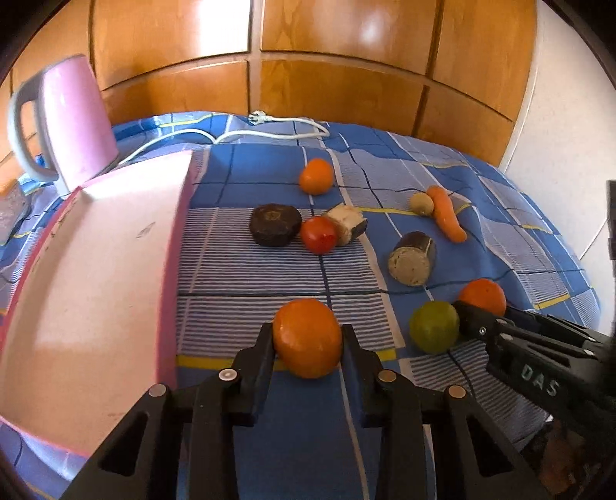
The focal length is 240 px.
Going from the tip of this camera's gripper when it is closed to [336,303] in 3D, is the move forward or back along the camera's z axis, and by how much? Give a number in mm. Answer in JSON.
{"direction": "forward", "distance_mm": 22}

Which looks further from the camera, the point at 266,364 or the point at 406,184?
the point at 406,184

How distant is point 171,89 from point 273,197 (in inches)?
15.43

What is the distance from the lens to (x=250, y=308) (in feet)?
0.47

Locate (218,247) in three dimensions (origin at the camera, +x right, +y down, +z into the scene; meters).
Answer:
(-0.069, -0.017, 0.177)

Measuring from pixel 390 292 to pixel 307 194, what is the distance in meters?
0.14

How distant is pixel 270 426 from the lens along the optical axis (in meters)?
0.10

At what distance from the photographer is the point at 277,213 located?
0.589ft

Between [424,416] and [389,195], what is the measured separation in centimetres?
24.7

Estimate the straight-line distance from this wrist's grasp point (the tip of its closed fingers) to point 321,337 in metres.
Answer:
0.03

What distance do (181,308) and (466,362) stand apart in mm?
191

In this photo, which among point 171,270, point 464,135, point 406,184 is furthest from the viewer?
point 464,135

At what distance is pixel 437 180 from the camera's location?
1.035 feet

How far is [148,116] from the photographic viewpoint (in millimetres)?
348

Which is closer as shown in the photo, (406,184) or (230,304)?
(230,304)

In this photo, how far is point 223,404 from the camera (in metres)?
0.06

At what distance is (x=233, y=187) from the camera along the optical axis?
0.24 metres

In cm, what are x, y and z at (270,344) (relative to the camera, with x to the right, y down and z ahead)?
(-1.5, 3.4, 9.9)

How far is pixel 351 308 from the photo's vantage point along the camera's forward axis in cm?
15.0

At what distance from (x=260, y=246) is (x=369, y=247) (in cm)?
9.0

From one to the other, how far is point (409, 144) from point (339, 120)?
0.527 feet

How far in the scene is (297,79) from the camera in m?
0.36

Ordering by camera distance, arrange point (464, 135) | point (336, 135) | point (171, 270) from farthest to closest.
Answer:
1. point (464, 135)
2. point (336, 135)
3. point (171, 270)

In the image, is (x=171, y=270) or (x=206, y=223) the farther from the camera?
(x=206, y=223)

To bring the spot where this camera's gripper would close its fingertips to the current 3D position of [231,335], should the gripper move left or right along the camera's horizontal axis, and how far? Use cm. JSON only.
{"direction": "left", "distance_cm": 4.3}

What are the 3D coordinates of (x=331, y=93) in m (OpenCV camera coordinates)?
(0.054, -0.362, 0.391)

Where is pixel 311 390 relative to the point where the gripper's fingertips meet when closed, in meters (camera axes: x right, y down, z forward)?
(0.003, 0.030, -0.018)
